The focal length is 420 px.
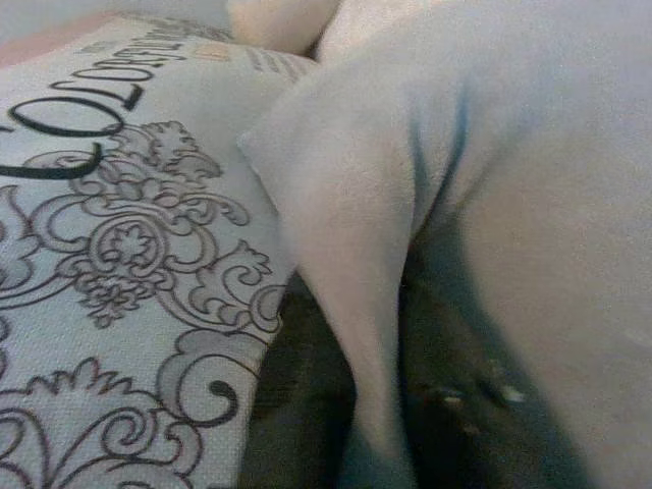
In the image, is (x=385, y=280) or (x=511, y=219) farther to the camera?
(x=511, y=219)

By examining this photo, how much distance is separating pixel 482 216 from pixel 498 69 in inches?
1.35

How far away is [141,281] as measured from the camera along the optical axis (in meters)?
0.11

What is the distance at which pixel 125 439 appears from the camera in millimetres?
80

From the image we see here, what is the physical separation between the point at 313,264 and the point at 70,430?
0.06 m

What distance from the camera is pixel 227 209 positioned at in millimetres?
139

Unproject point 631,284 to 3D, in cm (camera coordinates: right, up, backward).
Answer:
(5.6, -0.7, -7.7)

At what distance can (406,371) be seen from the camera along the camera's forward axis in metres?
0.06

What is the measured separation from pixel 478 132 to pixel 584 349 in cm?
4.9

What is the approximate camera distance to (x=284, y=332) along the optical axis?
6.7cm

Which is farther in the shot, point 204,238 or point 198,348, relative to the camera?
point 204,238

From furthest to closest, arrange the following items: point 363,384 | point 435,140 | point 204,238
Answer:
point 204,238 → point 435,140 → point 363,384

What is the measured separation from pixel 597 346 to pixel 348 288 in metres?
0.05

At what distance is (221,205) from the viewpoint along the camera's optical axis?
5.53 inches

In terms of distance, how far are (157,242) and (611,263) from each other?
0.11 metres

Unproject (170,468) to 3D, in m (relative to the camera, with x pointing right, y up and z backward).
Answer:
(-0.030, -0.041, -0.077)

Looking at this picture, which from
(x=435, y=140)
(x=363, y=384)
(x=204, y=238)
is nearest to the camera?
(x=363, y=384)

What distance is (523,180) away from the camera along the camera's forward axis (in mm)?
91

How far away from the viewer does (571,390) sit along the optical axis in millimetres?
79

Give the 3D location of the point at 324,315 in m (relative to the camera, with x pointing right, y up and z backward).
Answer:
(-0.001, -0.011, -0.067)

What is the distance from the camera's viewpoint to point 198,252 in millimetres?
120

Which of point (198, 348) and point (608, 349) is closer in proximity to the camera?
point (608, 349)
